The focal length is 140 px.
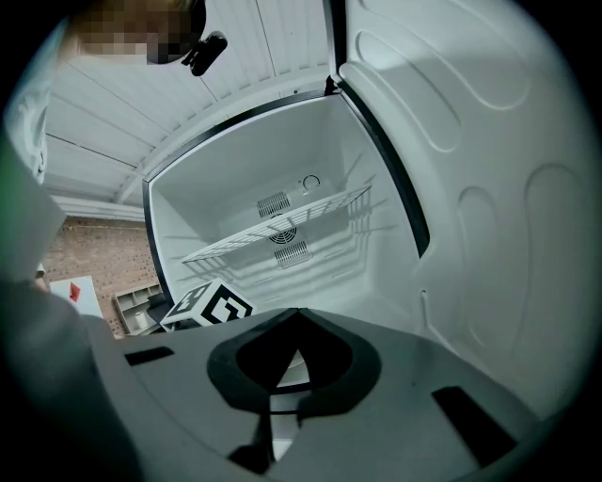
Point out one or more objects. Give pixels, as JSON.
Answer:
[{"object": "door", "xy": [508, 188]}]

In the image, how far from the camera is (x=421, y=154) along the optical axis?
9.3cm

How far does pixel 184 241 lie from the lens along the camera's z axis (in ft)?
0.795

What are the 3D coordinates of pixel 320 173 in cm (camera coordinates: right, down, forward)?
(5.9, -18.2, 37.5)

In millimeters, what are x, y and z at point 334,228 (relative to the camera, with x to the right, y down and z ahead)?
(95, -28, 376)

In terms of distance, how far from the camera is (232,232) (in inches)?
15.17

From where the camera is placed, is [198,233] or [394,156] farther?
[198,233]

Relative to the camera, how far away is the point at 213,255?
0.941 ft

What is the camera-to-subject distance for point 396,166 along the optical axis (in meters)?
0.134

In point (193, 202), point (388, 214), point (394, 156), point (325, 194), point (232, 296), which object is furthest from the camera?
point (325, 194)

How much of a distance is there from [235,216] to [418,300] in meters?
0.428

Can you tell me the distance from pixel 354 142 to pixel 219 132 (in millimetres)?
217

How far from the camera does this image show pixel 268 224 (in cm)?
21.6

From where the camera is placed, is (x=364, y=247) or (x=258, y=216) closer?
(x=364, y=247)

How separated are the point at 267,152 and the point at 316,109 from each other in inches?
4.79

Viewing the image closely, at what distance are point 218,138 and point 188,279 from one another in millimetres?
249

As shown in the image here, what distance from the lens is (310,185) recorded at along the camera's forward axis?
381mm

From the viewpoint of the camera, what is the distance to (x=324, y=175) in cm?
37.3
